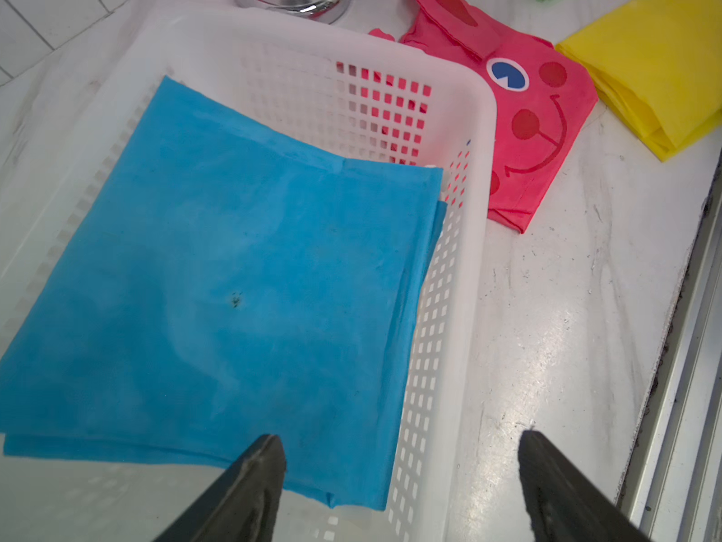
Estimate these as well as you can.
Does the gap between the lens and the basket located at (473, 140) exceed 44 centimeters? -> No
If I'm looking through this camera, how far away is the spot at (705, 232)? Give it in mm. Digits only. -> 303
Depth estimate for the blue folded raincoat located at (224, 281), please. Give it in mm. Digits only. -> 218
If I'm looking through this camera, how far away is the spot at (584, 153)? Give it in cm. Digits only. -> 33.0
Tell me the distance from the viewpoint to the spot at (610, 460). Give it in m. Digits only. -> 0.241
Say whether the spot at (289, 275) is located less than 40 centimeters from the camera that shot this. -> Yes
